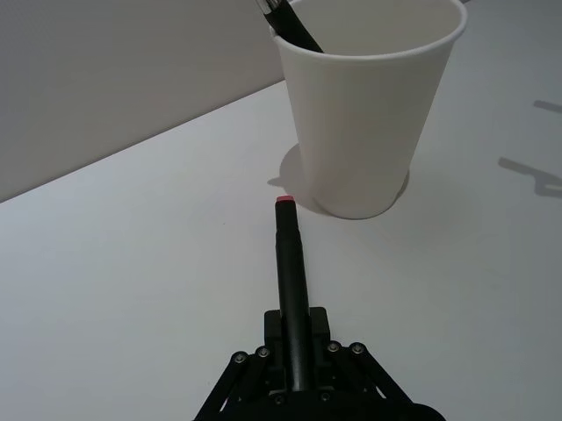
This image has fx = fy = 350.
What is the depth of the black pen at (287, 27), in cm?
15.4
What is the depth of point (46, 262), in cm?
22.1
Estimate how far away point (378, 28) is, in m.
0.193
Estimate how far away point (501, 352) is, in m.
0.166
